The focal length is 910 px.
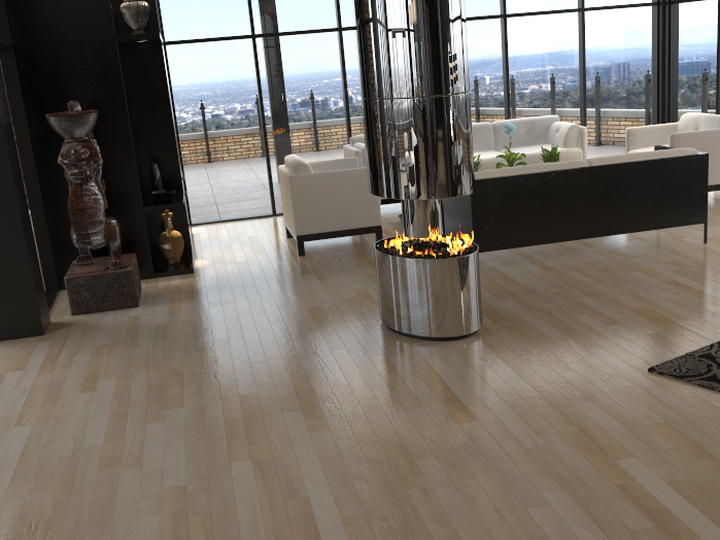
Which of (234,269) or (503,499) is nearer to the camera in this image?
(503,499)

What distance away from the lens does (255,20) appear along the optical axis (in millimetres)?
10377

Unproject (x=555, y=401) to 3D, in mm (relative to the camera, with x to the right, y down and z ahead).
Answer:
(988, 663, 4534)

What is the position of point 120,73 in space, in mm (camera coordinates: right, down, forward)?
(-1988, -1621, 7718)

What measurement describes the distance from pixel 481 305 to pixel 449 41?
164 cm

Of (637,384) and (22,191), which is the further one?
(22,191)

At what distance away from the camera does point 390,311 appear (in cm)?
585

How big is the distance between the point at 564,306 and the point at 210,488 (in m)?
3.08

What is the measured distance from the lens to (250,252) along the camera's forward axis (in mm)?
8834

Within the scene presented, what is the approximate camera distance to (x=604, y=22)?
11144 millimetres

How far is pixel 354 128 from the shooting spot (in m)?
10.8

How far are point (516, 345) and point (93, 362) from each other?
2.70 metres

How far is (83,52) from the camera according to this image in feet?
25.0

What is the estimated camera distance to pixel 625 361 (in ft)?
16.4

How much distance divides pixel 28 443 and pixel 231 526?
5.17ft

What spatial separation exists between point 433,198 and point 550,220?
83.3 inches

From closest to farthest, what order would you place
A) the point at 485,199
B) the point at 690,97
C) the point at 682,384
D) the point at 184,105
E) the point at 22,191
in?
the point at 682,384
the point at 22,191
the point at 485,199
the point at 184,105
the point at 690,97

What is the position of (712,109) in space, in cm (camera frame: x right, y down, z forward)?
(423, -192, 1094)

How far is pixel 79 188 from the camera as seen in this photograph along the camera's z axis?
7101 millimetres

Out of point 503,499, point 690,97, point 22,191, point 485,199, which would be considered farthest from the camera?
point 690,97

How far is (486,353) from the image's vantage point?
17.5 feet

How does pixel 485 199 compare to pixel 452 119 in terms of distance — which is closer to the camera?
pixel 452 119

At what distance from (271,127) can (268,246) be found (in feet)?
7.02
